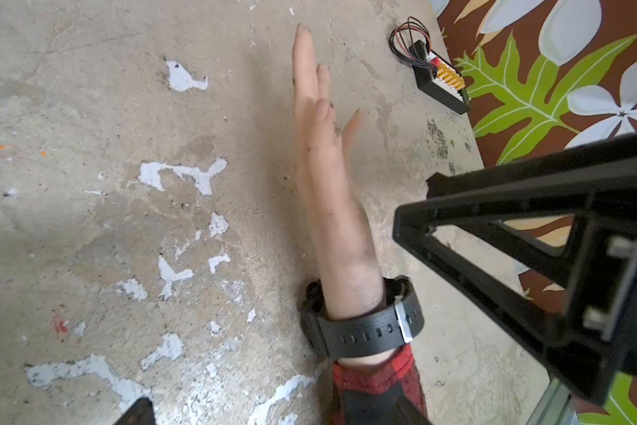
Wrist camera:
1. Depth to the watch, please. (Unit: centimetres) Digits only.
19.5
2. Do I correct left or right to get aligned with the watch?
right
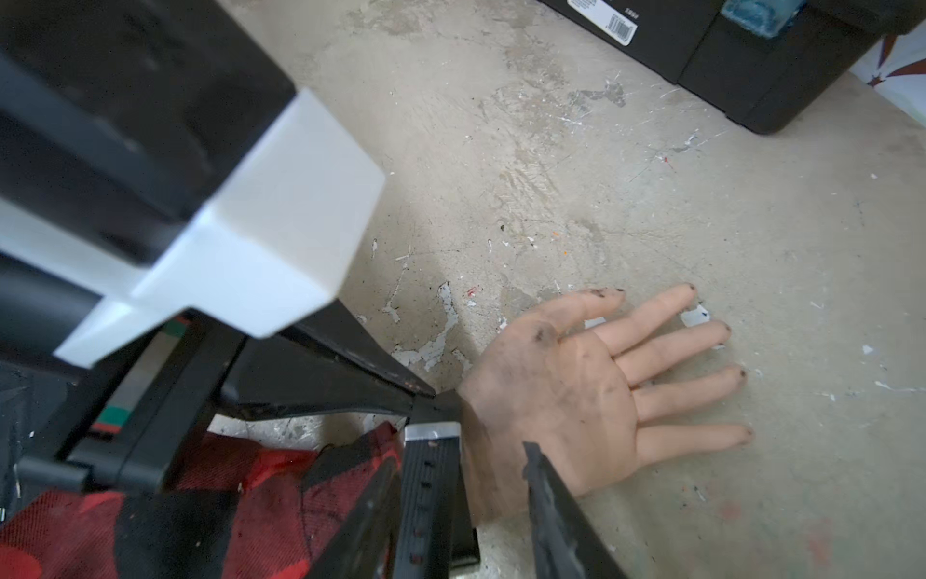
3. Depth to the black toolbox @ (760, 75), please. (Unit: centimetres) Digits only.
27.0
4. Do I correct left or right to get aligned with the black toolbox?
right
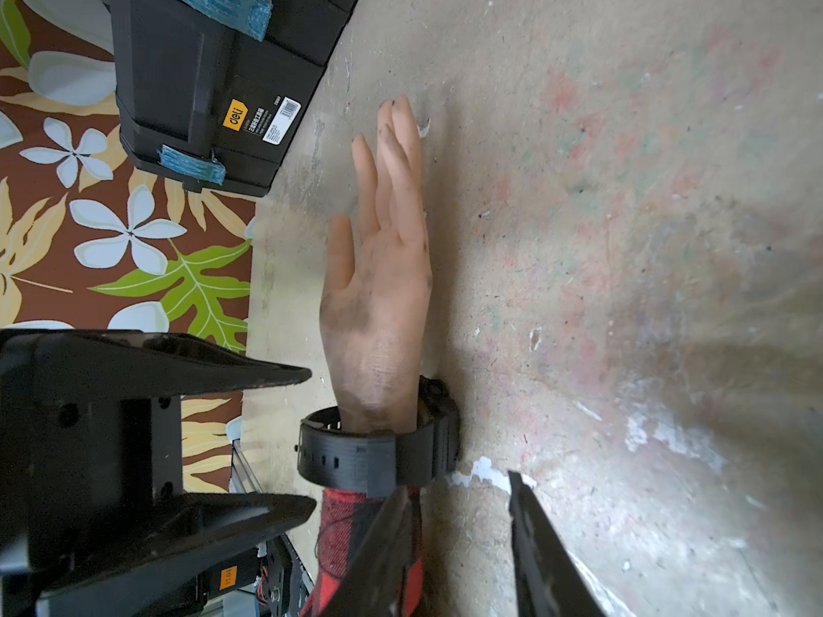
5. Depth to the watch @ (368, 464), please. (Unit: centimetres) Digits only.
15.2
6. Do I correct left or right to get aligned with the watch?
left
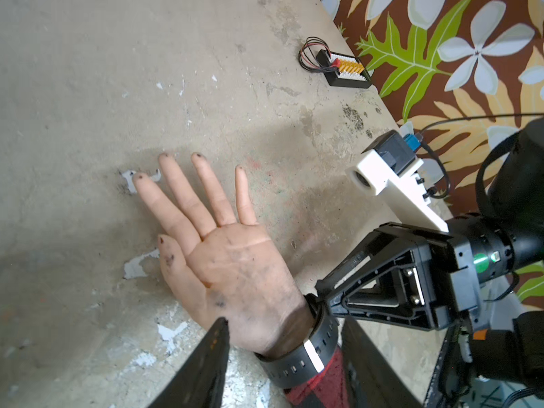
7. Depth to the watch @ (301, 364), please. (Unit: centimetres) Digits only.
15.9
